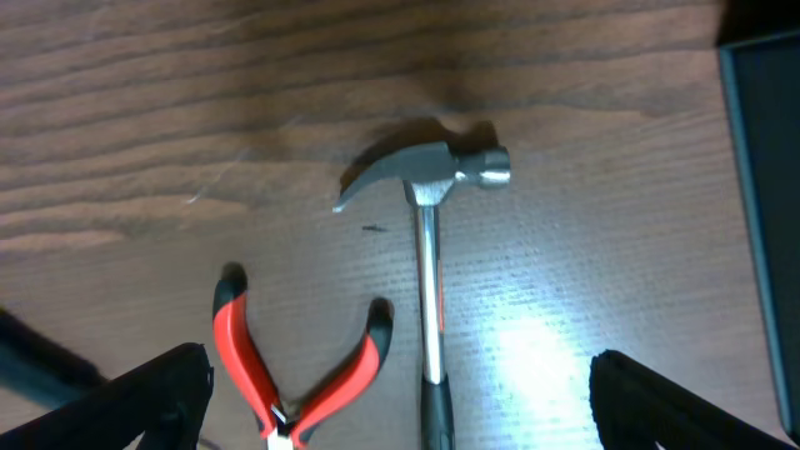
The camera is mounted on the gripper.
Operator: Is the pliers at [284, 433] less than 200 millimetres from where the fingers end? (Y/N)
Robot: Y
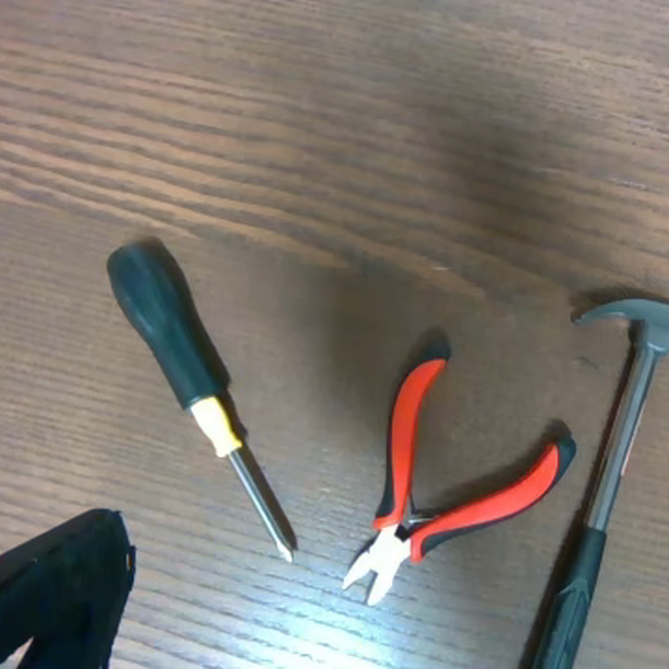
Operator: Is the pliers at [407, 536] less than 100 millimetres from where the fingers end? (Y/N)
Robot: N
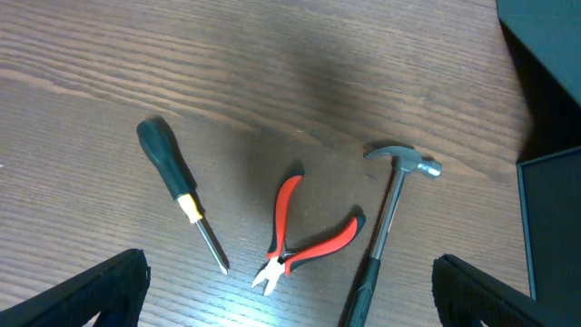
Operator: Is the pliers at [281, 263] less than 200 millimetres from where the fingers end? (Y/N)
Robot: Y
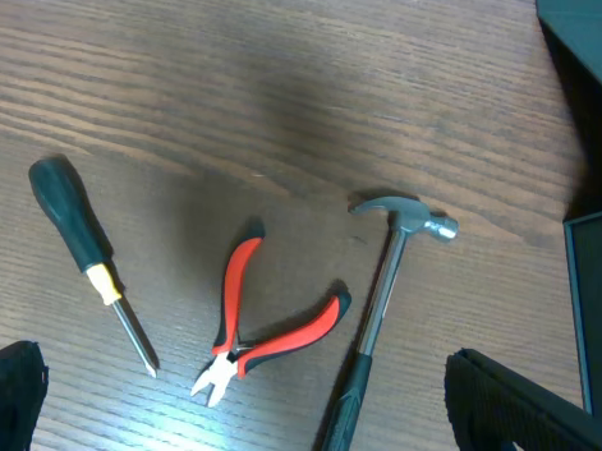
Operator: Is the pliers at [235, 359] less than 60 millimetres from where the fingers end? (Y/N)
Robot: N
